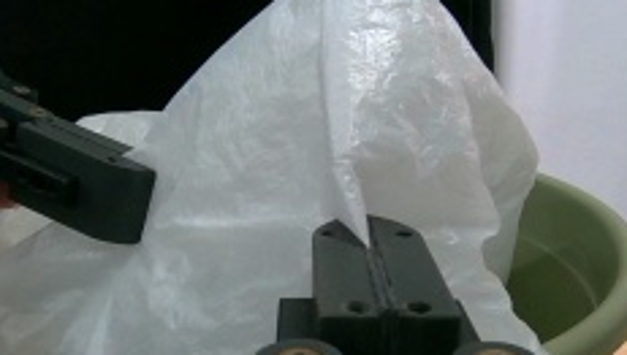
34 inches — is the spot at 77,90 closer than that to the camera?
no
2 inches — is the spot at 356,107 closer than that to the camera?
no
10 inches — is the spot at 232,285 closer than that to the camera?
yes
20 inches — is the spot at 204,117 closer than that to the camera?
yes
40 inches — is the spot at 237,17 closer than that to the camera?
no
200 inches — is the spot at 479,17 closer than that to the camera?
yes
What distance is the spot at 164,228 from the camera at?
6.1 inches
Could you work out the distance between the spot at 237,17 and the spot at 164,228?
53.7 inches
